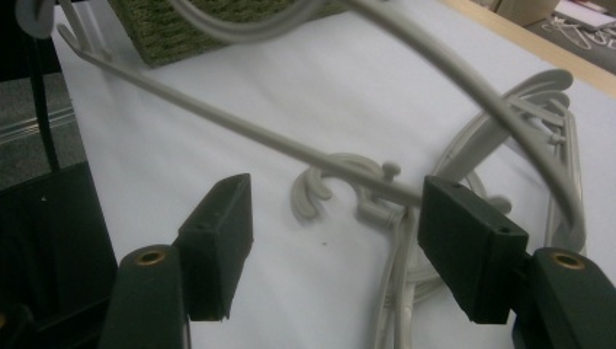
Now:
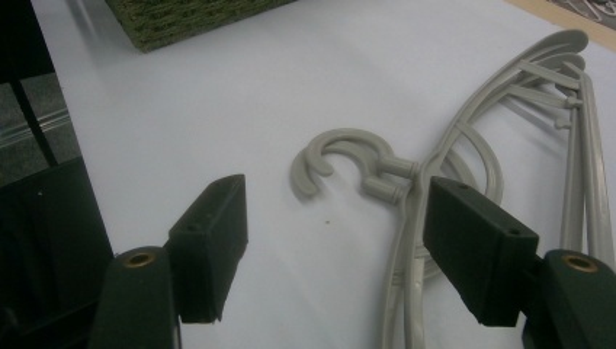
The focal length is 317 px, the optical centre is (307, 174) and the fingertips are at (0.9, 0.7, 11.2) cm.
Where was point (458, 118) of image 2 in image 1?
[451, 148]
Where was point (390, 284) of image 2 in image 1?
[382, 306]
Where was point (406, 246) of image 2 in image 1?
[398, 270]
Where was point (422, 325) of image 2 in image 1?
[410, 345]
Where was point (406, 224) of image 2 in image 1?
[398, 248]
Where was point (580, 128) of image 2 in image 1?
[563, 163]
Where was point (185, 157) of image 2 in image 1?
[189, 172]
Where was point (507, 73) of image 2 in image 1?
[498, 107]
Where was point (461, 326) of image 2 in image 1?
[447, 347]
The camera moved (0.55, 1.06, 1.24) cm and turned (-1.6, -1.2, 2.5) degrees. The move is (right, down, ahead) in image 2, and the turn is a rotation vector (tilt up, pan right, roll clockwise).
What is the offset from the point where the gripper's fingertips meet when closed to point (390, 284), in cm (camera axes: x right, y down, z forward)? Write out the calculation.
Match in image 1: (382, 306)
Lens distortion: small
With the camera's turn undone = (382, 306) rotated by (1.6, 1.2, -2.5) degrees = (394, 293)
Disparity in y = 293 − 284 = 9 px, too small to triangulate
Depth by eye ≈ 18.5 cm
Right of the camera = (x − centre x) × depth / focal length = (390 − 307) × 18.5 / 317 = 4.8 cm
Down from the camera = (y − centre y) × depth / focal length = (284 − 174) × 18.5 / 317 = 6.4 cm
From the fingertips = (right, down, depth) − fingertips = (4.8, 6.4, 18.5) − (0.9, 0.7, 11.2) = (3.9, 5.7, 7.3) cm
Would closing now pinch that exact spot? no
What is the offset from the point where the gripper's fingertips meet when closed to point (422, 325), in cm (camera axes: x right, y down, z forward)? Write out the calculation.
Match in image 1: (410, 345)
Lens distortion: small
With the camera's turn undone = (410, 345) rotated by (1.6, 1.2, -2.5) degrees = (423, 330)
Disparity in y = 330 − 325 = 5 px, too small to triangulate
Depth by eye ≈ 16.5 cm
Right of the camera = (x − centre x) × depth / focal length = (422 − 307) × 16.5 / 317 = 6.0 cm
Down from the camera = (y − centre y) × depth / focal length = (325 − 174) × 16.5 / 317 = 7.9 cm
From the fingertips = (right, down, depth) − fingertips = (6.0, 7.9, 16.5) − (0.9, 0.7, 11.2) = (5.1, 7.2, 5.3) cm
Would closing now pinch that exact spot? no
